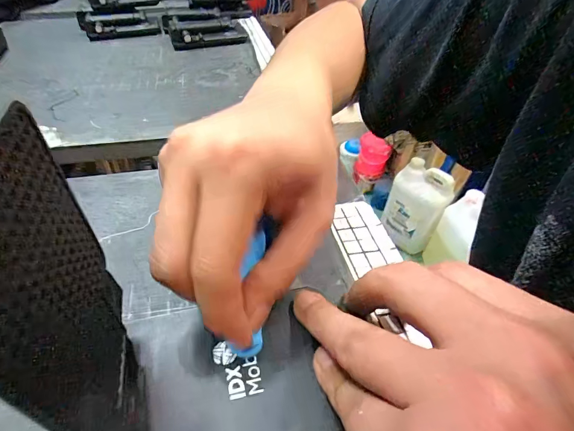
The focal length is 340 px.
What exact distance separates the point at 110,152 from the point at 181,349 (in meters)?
0.21

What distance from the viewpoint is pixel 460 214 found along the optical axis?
1120 mm

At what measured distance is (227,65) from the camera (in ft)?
1.36

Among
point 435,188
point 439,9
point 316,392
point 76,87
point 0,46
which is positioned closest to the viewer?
point 316,392

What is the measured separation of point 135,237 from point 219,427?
12.2 cm

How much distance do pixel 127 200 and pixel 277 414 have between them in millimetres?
169

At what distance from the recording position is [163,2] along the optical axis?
65.4cm

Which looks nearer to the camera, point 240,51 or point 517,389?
point 517,389

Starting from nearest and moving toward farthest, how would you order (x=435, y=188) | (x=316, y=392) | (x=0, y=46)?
(x=316, y=392)
(x=0, y=46)
(x=435, y=188)

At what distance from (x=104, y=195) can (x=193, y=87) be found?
0.19 metres

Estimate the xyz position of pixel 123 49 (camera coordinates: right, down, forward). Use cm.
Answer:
(-23.5, -23.7, 45.1)

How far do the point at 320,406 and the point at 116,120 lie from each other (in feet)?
0.95

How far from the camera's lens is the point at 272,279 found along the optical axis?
0.500 feet

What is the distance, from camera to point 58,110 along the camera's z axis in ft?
1.04

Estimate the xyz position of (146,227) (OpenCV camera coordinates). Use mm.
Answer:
(-92, 8, 211)

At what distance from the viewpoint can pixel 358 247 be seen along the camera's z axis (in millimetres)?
213

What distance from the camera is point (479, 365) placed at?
0.09 metres

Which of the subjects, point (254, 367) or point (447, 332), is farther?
point (254, 367)

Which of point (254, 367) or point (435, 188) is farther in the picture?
point (435, 188)

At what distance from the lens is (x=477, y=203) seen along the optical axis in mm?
1054

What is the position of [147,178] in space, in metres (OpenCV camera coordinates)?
(-0.108, -0.028, 0.247)

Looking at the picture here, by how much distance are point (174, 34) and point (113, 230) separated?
355mm

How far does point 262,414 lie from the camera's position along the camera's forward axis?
0.14 metres
